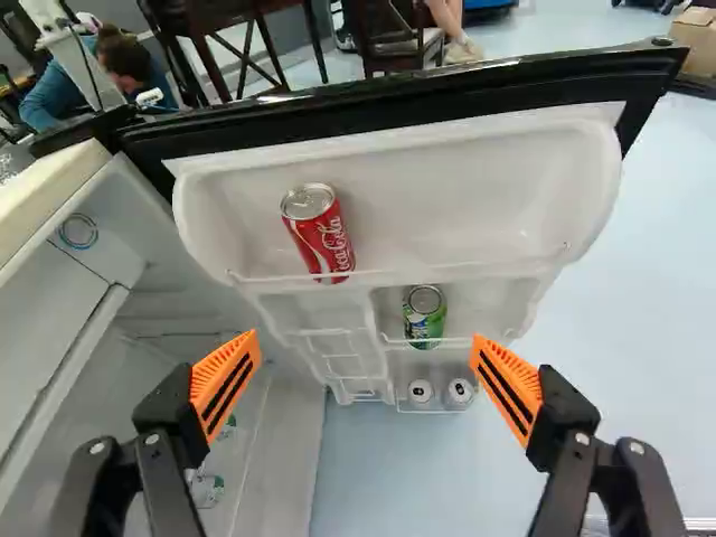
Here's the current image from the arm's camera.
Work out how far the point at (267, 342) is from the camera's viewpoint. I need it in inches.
Roughly 23.2 in
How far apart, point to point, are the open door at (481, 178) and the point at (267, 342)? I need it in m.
Roughly 0.524 m
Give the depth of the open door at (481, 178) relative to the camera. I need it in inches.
Roughly 10.4 in
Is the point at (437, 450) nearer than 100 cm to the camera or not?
Yes
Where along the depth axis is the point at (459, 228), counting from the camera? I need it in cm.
Roughly 31.4 cm
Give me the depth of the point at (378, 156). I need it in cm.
Roughly 24.7 cm
